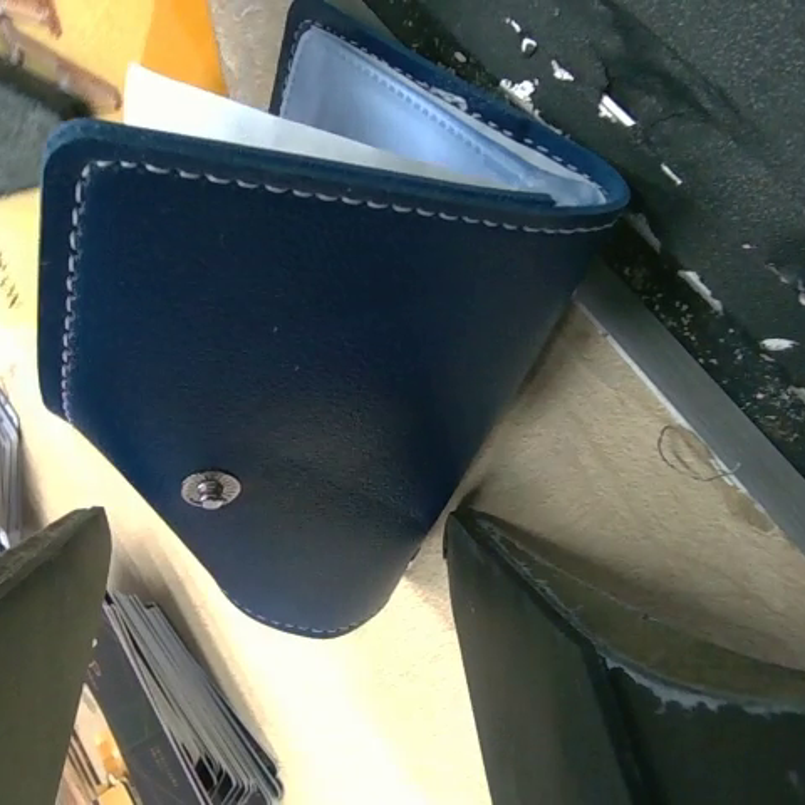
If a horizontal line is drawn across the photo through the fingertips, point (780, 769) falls below it.
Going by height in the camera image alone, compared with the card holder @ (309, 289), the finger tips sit lower.
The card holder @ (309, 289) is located 72 mm from the end effector's fingertips.
